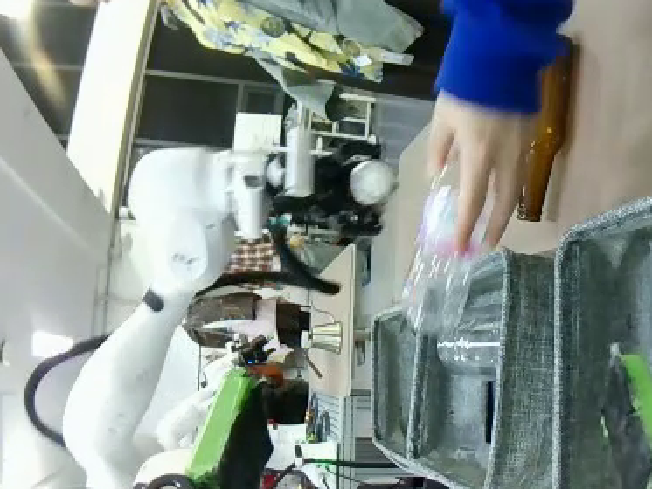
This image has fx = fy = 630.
Q: Please verify whether the lens is less than 2 meters from the point at (6, 189). (yes/no)
A: no
Q: What's the distance from my viewpoint to the point at (565, 400)? Round it.
A: 0.4 meters
Q: Between the point at (165, 48) and the point at (37, 179), what's closest to the camera?
A: the point at (37, 179)
Q: Give me the range from the camera to the point at (413, 180). Round it.
A: 1.2 meters
Q: Quick one: depth of the point at (221, 13)? Round it.
A: 1.4 meters
Q: Between the point at (37, 179) and the point at (6, 189), what's the distance? Round it.
A: 0.5 meters
Q: Check: the point at (37, 18) nearer than 11 meters to camera? (yes/no)
A: yes
